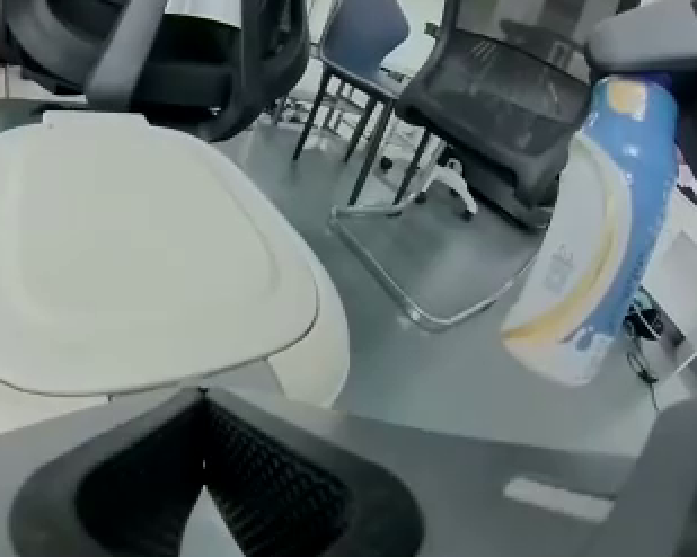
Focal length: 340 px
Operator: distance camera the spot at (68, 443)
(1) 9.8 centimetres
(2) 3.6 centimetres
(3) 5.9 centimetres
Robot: (3)
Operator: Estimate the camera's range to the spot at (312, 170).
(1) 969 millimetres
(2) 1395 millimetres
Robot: (2)
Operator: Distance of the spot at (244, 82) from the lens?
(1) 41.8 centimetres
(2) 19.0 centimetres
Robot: (1)
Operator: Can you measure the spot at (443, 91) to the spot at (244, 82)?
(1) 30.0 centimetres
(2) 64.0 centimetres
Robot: (2)
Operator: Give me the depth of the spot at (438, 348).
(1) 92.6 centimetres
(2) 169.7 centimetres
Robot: (1)
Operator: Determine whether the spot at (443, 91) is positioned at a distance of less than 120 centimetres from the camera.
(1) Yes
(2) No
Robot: (1)
